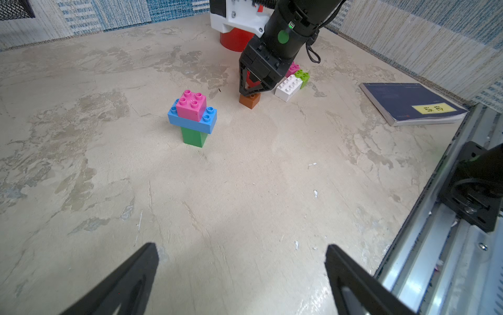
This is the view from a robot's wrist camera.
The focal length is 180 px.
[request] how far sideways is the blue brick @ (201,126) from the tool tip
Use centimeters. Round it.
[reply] left by 6
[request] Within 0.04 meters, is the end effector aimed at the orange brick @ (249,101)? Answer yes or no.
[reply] Yes.
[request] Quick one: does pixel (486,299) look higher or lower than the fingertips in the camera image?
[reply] Lower.
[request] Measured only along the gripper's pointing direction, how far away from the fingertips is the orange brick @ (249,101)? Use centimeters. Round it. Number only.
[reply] 28
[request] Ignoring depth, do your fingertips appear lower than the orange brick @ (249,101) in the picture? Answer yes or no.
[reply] Yes.
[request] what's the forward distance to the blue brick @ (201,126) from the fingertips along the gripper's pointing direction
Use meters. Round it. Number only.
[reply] 0.17
